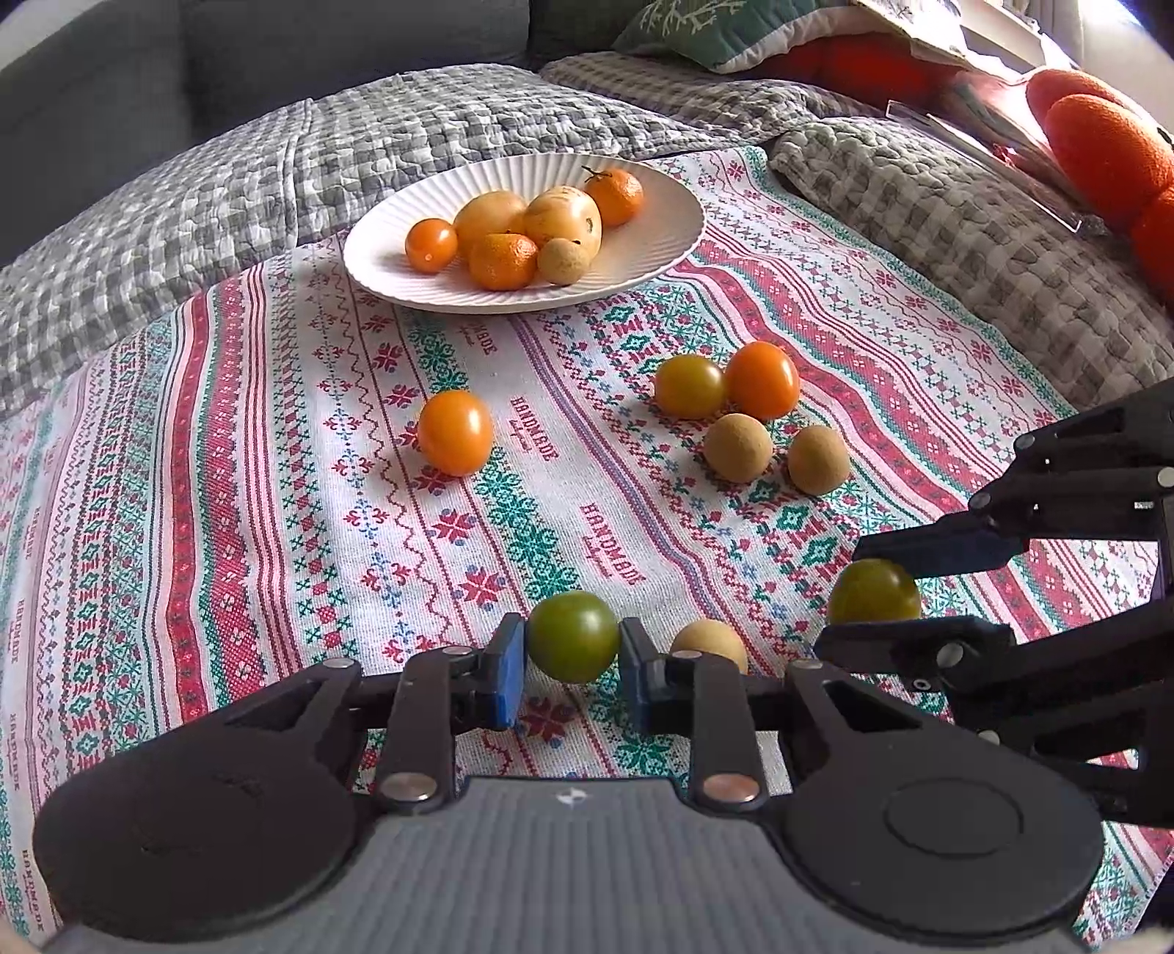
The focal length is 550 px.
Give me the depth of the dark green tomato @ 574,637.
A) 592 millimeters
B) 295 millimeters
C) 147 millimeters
C
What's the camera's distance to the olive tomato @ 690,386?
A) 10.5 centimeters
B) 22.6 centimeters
B
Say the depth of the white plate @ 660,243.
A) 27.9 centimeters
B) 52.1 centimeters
A
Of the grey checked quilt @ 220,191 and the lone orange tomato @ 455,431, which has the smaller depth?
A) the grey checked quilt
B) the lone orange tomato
B
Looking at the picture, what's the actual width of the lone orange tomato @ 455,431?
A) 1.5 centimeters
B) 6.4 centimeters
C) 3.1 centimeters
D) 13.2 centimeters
C
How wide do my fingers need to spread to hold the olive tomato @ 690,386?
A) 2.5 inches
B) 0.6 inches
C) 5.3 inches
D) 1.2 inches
D
